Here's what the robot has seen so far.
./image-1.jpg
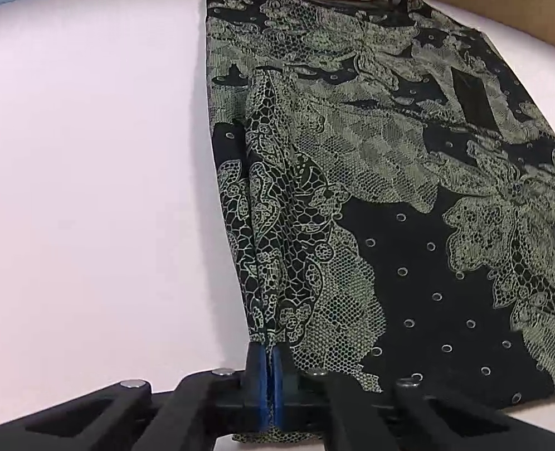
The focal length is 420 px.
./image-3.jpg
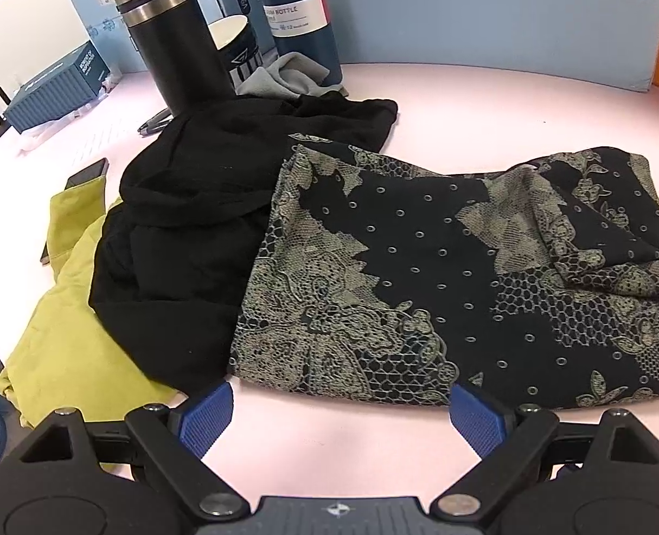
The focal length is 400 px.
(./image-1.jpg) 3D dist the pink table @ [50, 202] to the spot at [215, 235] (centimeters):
9.7
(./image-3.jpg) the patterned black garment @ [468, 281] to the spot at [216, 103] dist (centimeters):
27.0
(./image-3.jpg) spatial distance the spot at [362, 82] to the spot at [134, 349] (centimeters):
37.5
